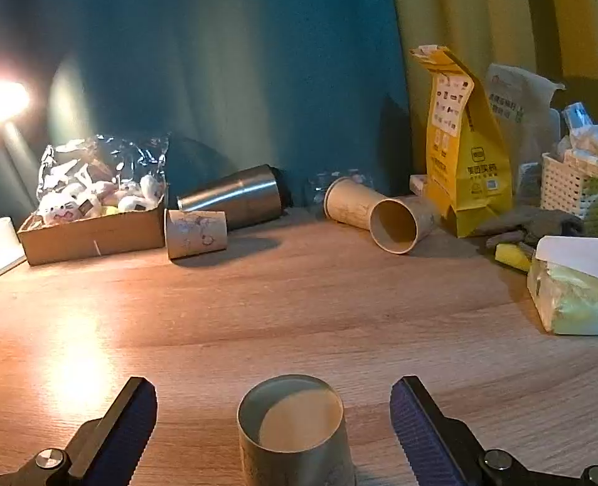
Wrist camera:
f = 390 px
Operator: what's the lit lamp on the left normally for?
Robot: Lighting up the desk.
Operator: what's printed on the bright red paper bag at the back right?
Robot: The bag is yellow, with dark print.
Operator: Tell me which of the surface at (41, 346) and the steel tumbler at (232, 196) sits nearer to the lens.
Robot: The surface at (41, 346).
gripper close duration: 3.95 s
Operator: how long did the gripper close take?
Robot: The gripper close took 3.95 s.
Operator: Less than 700 millimetres between the lens and the surface at (580, 226)? Answer yes or no.
Robot: Yes.
Operator: From this vantage point, how far off is the wooden table at (342, 306)?
Robot: 395 millimetres.
Operator: how far between the printed paper cup at (296, 457) and the wooden table at (342, 306)
Robot: 246 millimetres.
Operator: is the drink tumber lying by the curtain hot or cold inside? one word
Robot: Unknown
